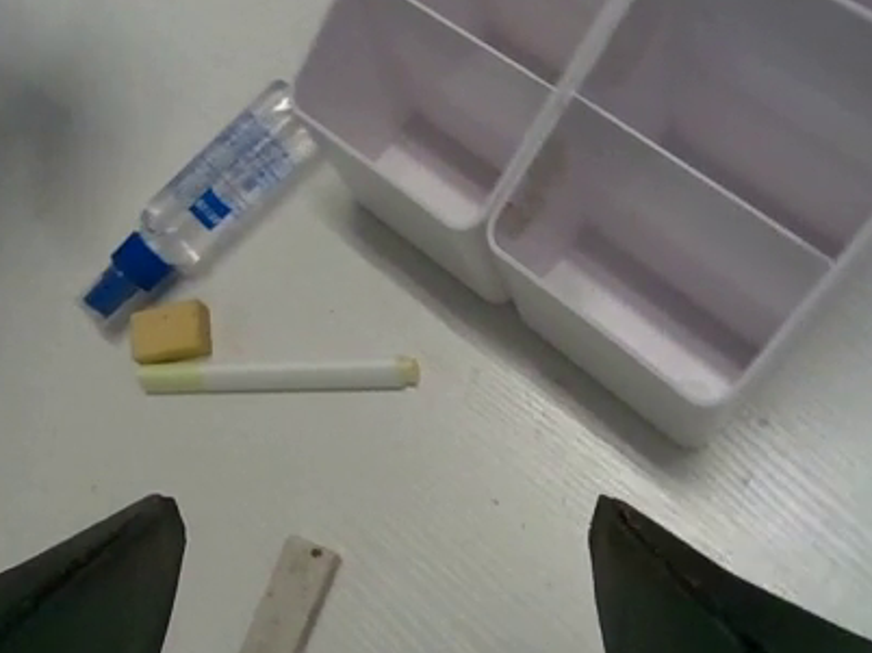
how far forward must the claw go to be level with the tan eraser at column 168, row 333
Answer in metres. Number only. 0.177
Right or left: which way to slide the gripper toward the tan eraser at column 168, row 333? left
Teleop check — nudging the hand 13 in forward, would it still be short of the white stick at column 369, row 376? no
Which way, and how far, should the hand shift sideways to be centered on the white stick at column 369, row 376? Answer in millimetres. 16 left
